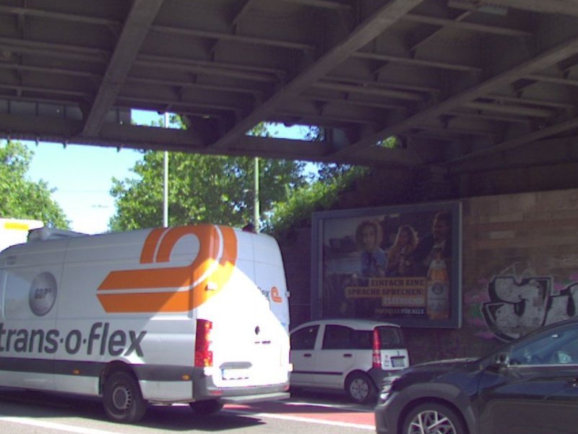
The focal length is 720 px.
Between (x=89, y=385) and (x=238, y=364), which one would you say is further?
(x=89, y=385)

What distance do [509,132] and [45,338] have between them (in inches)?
424

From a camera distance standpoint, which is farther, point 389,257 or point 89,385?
point 389,257

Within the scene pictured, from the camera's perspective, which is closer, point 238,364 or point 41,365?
point 238,364

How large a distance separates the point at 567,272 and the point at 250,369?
899cm

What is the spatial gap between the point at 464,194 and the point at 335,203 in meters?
3.21

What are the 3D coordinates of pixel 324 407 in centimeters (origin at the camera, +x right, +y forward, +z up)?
(61, 1246, -323)

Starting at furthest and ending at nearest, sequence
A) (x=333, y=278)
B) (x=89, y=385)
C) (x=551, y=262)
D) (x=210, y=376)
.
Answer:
(x=333, y=278) > (x=551, y=262) > (x=89, y=385) > (x=210, y=376)

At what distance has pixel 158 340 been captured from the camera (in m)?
9.06

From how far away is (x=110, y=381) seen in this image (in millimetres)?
9787

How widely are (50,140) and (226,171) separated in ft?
64.6

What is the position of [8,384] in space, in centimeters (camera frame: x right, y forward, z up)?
(-437, 1075, -252)

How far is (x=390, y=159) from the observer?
59.9 ft

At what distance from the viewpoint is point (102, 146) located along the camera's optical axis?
621 inches

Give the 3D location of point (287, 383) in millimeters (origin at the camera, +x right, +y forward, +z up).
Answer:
(-21, 9877, -2233)

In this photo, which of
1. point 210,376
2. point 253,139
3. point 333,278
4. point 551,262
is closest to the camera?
point 210,376

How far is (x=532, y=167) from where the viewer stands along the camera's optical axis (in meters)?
17.8

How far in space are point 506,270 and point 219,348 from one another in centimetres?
933

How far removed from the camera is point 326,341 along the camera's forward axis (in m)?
13.6

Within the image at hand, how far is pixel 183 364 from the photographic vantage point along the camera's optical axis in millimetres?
8802

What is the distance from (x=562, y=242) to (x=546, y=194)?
3.48 ft

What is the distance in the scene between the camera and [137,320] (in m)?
9.31

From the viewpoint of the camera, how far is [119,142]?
15650mm
